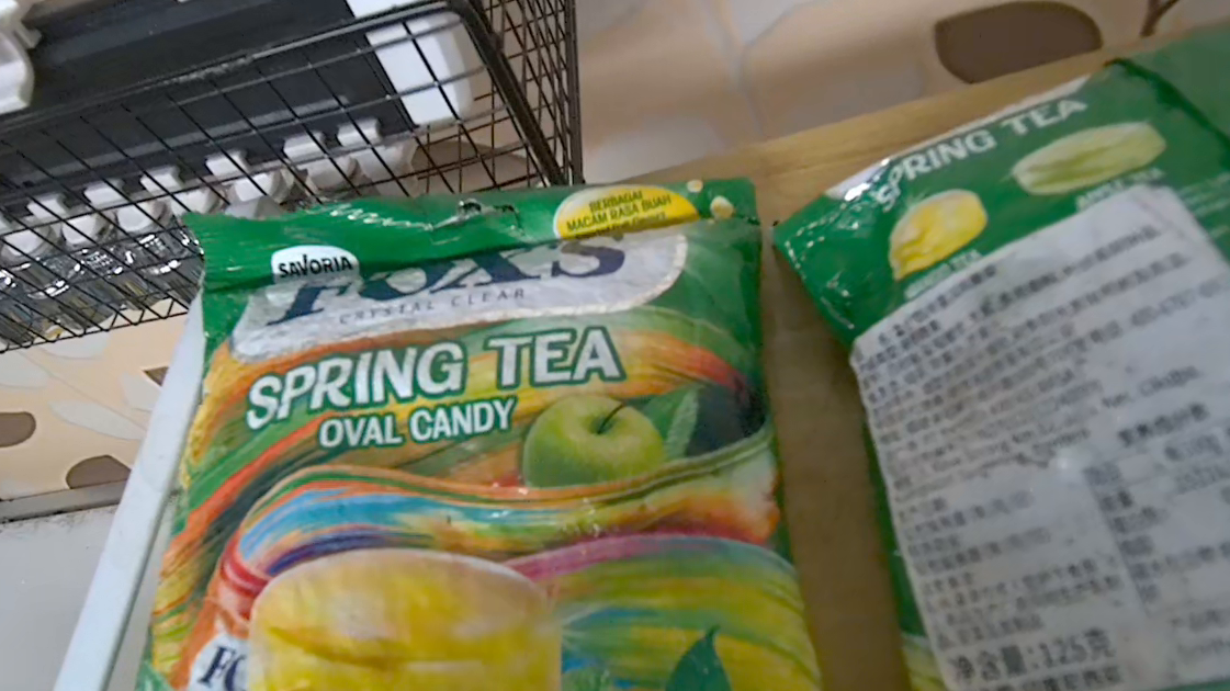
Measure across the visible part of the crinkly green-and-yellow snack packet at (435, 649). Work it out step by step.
True size ≈ 10.9 cm
Edges: (150, 649), (815, 649)
Apparent size = 815 - 150 = 665 px
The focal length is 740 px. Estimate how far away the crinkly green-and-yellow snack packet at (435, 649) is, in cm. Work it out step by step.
Depth = focal length · true size / apparent size = 740 · 10.9 / 665 = 12.1 cm
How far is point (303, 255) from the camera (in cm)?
16.6
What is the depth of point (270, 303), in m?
0.160
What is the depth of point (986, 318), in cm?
11.1
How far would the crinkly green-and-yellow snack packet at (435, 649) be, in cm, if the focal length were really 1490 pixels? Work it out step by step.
Depth = focal length · true size / apparent size = 1490 · 10.9 / 665 = 24.4 cm
